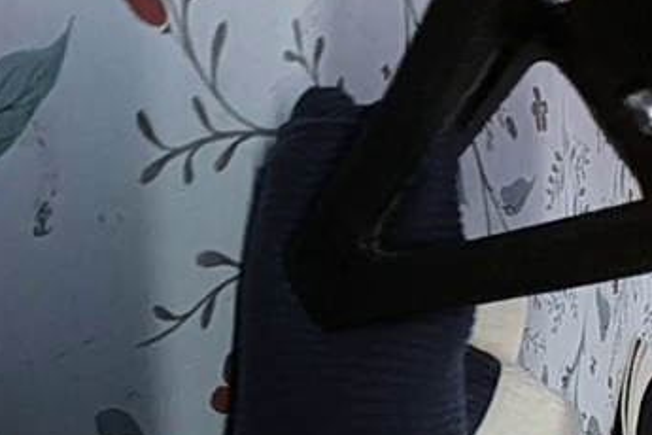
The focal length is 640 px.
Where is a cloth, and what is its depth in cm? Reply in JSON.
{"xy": [350, 417], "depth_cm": 10.3}
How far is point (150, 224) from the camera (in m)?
0.114
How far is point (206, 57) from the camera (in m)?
0.123
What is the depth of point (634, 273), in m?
0.075
